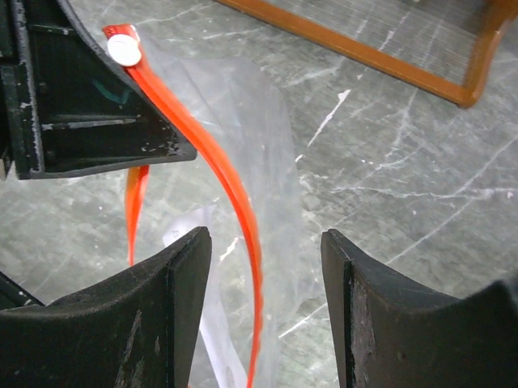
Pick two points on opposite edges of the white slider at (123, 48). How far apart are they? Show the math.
True span ~ 1.5 cm
Endpoints: (120, 34), (127, 66)
Span in the image = sqrt((127 - 120)**2 + (66 - 34)**2) = 33 px
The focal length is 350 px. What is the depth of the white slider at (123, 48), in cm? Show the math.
Distance = focal length * true span / span in the image = 350 * 1.5 / 33 = 15.9 cm
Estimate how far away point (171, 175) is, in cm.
42.2
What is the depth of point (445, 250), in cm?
44.8
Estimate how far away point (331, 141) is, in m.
0.45
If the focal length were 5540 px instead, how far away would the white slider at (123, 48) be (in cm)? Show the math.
Distance = focal length * true span / span in the image = 5540 * 1.5 / 33 = 251.8 cm
